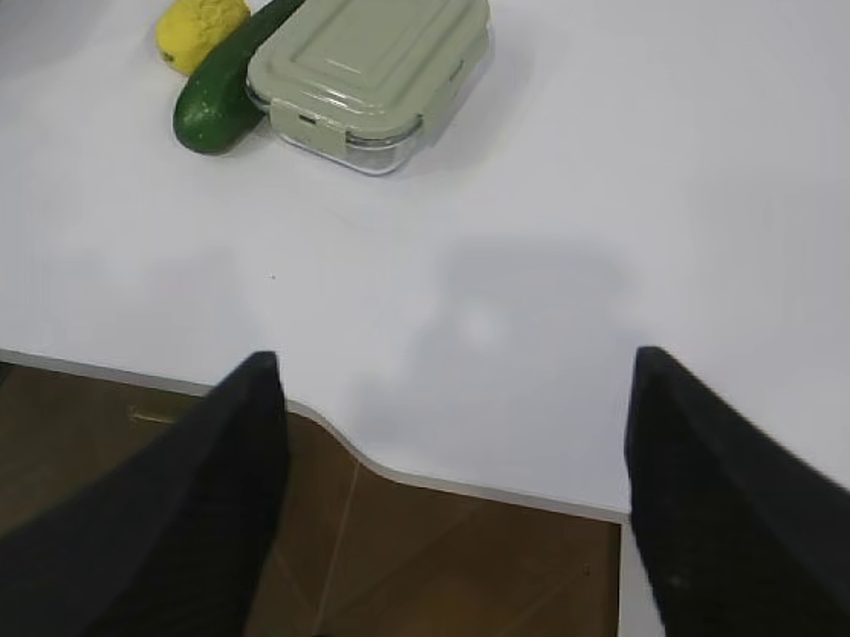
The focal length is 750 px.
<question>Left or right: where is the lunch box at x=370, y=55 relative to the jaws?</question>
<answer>Left, I think.</answer>
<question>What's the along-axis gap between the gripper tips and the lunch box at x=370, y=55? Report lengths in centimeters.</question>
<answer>Still 31.8 centimeters.</answer>
